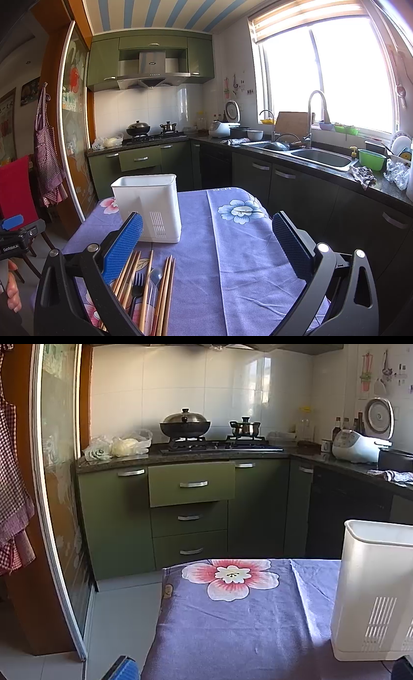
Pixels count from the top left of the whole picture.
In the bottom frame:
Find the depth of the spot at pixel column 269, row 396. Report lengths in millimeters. 2307
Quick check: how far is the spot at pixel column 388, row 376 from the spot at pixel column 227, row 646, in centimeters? 199.6
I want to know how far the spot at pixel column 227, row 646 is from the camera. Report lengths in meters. 0.345
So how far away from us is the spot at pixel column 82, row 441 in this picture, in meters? 1.899
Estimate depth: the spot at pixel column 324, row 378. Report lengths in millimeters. 2175
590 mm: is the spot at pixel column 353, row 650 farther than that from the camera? No
